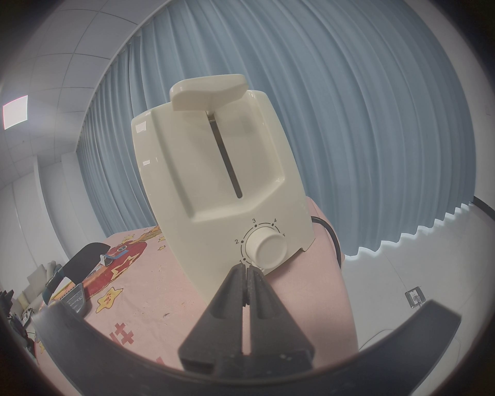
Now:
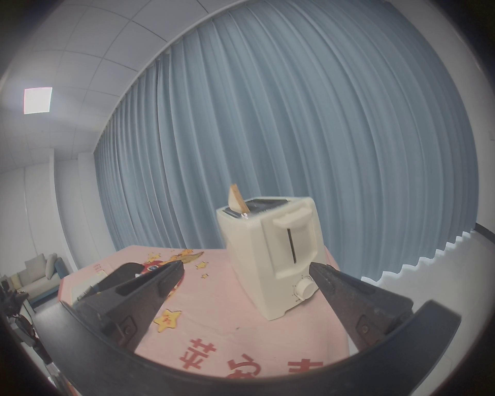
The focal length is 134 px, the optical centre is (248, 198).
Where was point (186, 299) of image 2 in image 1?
[133, 275]
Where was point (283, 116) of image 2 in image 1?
[260, 75]
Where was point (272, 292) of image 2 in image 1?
[194, 252]
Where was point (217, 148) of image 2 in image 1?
hidden
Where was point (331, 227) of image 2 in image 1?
[323, 192]
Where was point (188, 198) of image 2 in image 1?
hidden
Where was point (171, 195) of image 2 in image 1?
hidden
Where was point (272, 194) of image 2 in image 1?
hidden
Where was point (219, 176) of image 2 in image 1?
hidden
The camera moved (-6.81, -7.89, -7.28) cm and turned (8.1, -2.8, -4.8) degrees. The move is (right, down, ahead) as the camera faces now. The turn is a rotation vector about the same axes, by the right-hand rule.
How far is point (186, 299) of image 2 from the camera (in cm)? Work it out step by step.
Same point in image 1: (133, 275)
Lens distortion: too large to triangulate
Depth by eye ≈ 23.0 cm
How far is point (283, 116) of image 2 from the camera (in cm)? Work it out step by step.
Same point in image 1: (260, 75)
Lens distortion: too large to triangulate
Depth by eye ≈ 72.7 cm
